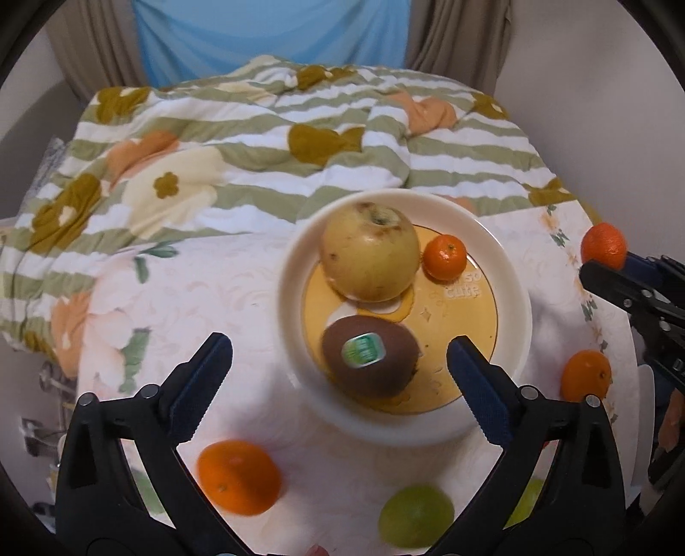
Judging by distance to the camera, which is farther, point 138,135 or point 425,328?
point 138,135

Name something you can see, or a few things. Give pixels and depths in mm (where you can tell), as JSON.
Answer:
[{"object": "pale floral tablecloth", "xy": [223, 291], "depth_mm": 211}, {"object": "green round fruit", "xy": [416, 516]}, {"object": "plate", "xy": [457, 320], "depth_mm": 197}, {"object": "green sticker", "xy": [370, 362], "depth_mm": 140}]

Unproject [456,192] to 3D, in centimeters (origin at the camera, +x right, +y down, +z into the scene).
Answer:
(24.0, -14.3, 50.1)

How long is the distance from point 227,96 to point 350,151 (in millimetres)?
450

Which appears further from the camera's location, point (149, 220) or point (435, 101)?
point (435, 101)

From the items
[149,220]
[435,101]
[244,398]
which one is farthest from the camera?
[435,101]

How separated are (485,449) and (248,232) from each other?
454 millimetres

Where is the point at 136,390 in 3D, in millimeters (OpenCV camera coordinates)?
(-181, 115, 158)

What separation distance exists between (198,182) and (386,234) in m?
0.521

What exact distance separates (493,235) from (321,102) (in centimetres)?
71.6

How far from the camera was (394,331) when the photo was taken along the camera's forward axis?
156 mm

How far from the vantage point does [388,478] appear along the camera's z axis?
0.462 ft

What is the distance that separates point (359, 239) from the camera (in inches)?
6.37

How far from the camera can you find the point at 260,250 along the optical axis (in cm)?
23.5

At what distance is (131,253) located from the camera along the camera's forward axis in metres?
0.233

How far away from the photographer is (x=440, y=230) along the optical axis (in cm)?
23.4

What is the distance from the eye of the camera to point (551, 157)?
0.705m

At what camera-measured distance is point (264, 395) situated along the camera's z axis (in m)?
0.171
